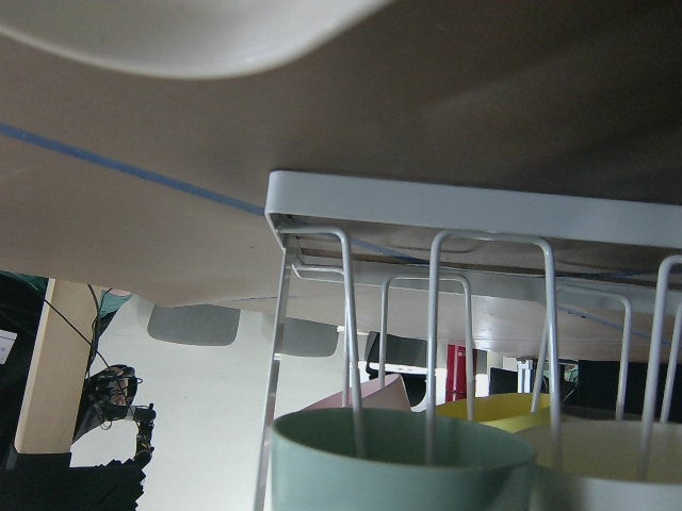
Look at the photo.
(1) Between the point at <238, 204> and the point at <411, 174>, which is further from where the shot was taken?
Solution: The point at <238, 204>, by depth.
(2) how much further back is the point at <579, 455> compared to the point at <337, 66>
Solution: Roughly 7.3 centimetres farther from the camera.
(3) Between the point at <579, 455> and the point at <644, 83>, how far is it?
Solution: About 13.4 centimetres.
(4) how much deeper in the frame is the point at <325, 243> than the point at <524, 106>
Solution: I'd say 13.5 centimetres.
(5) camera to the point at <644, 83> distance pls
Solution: About 10.1 centimetres from the camera.
